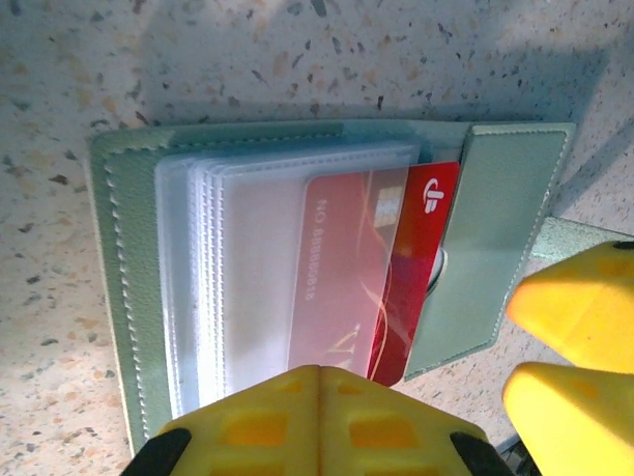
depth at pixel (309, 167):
9 centimeters
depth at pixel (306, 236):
9 centimeters
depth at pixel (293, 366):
11 centimeters
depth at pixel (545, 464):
9 centimeters
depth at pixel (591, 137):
18 centimeters
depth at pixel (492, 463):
6 centimeters
